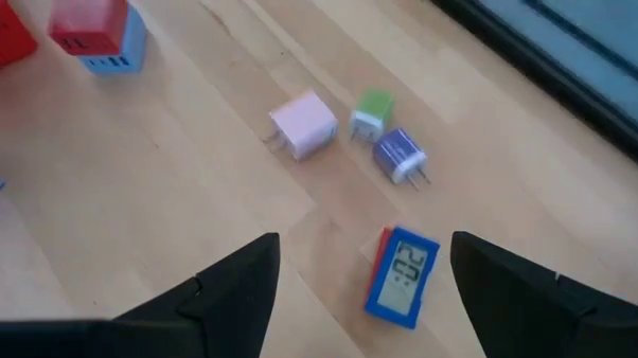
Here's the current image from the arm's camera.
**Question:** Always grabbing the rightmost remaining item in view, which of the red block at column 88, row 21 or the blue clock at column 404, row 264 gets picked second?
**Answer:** the red block

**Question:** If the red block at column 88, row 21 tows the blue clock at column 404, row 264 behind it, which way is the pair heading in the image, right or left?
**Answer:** left

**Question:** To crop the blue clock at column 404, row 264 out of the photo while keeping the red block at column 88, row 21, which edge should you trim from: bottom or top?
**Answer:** bottom

